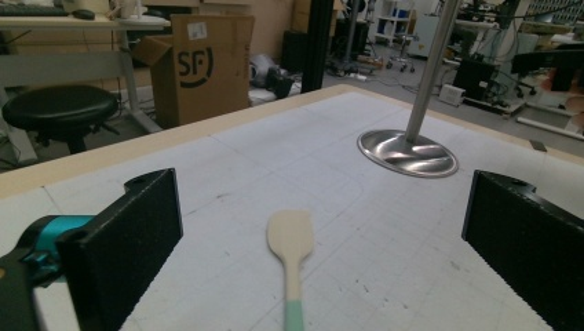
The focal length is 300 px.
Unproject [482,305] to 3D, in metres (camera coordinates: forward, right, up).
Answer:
(0.234, 0.150, -0.110)

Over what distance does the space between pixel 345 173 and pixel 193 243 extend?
0.676ft

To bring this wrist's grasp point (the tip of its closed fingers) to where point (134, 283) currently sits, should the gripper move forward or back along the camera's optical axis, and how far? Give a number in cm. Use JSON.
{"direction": "back", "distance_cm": 4.8}

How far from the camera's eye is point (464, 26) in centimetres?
368.4

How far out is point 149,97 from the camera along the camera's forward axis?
2213 mm

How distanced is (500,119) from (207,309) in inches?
125.58

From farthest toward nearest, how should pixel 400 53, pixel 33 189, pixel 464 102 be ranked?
pixel 400 53
pixel 464 102
pixel 33 189

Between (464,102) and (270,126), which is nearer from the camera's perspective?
(270,126)

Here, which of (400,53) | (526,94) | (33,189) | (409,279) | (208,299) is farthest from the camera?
(400,53)

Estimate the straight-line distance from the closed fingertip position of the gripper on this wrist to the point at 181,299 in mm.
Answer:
159

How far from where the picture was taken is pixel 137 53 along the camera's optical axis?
1.611 meters

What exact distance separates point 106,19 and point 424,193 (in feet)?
4.768

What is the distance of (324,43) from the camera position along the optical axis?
1420 millimetres

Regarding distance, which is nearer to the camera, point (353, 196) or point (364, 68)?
point (353, 196)

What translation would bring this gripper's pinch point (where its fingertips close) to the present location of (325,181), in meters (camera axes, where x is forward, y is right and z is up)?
(0.250, 0.031, -0.012)

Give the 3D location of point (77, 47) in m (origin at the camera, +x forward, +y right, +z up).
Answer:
(1.717, -1.242, 0.683)

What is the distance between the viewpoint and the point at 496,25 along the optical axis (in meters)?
3.274

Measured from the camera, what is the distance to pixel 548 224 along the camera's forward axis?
0.212 ft

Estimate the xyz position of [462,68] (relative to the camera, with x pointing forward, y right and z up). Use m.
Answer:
(2.827, 1.616, 0.926)

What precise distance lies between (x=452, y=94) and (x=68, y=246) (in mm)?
3276

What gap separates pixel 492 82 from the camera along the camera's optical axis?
278.3 cm

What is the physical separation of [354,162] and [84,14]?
52.70 inches

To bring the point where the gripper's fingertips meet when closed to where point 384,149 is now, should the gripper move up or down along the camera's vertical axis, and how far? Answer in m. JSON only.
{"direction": "up", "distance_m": 0.031}

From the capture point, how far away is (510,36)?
120.35 inches

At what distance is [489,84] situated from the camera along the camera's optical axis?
278.0 centimetres

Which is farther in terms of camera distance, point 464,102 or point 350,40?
point 350,40
